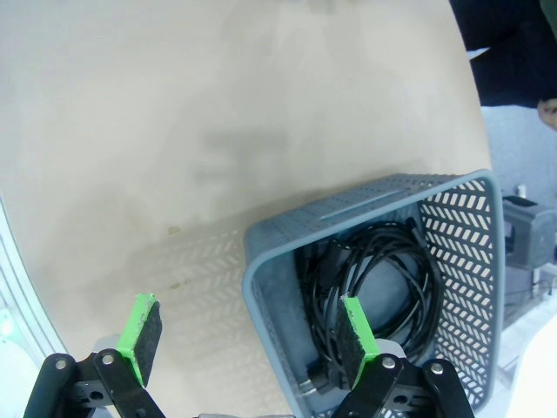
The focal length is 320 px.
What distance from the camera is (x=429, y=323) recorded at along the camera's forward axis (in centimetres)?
33.5

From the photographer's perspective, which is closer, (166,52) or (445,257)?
(166,52)

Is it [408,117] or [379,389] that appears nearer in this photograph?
[379,389]

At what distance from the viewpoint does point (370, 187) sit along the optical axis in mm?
302

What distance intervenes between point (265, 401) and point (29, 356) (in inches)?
12.69

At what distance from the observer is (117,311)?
305mm

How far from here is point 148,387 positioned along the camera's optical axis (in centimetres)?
32.7

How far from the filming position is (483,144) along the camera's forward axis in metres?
0.352

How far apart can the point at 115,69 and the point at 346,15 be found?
0.249m

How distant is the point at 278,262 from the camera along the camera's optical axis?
32.5cm

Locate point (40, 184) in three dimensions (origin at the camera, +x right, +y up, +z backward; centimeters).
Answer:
(-24.9, 3.5, -26.6)

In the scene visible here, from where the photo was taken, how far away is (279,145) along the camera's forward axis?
30.7cm

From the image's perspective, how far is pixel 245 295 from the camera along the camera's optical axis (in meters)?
0.195

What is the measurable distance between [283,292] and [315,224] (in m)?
0.129

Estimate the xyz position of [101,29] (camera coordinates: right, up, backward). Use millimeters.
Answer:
(-182, 194, -249)

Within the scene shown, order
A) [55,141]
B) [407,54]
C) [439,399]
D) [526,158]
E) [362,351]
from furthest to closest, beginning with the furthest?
[526,158] → [407,54] → [55,141] → [362,351] → [439,399]

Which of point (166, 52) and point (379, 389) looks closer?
point (379, 389)

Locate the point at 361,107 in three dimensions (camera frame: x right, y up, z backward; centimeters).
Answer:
(8.8, 11.6, -31.4)

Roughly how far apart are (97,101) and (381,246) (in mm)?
324

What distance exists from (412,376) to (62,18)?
1.345ft

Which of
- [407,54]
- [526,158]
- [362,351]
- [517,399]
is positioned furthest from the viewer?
[526,158]

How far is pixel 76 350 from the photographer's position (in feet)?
0.994

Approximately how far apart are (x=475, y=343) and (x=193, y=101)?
15.83 inches
